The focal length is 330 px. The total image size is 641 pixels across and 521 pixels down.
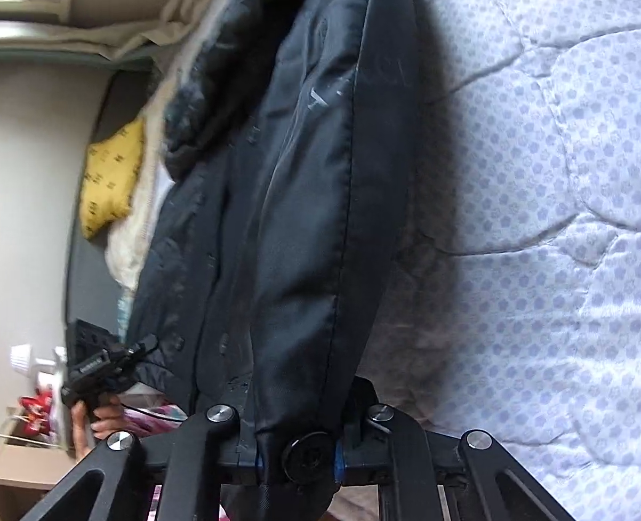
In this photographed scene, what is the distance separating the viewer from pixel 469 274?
127 mm

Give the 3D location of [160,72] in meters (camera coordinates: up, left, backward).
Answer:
(0.755, 0.618, -1.048)

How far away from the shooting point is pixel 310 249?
3.40 inches

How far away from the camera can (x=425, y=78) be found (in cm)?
14.8

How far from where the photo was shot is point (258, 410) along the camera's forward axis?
79 mm

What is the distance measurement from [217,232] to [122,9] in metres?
1.12

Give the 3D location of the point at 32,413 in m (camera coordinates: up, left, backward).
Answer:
(-0.395, 0.735, -0.539)

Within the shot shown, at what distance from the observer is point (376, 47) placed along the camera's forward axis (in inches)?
3.72

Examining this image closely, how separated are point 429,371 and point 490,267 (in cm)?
5.2

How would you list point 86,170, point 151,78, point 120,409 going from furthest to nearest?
1. point 151,78
2. point 86,170
3. point 120,409

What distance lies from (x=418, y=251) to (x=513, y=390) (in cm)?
7.5

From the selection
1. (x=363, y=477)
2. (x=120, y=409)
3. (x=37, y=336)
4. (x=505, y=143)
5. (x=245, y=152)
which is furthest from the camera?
(x=37, y=336)

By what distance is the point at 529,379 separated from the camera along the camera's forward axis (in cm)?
9.9

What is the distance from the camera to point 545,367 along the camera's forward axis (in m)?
0.10

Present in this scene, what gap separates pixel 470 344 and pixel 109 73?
1.55m

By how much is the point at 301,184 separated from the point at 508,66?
0.370ft

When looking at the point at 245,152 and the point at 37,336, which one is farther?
the point at 37,336

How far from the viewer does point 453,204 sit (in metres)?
0.14

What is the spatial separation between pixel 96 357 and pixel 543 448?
0.46 metres

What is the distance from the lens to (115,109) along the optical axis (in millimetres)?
1041

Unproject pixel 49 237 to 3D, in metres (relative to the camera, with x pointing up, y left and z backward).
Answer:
(0.091, 0.942, -0.870)

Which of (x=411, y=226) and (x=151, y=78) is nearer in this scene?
(x=411, y=226)

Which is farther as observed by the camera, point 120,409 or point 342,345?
point 120,409
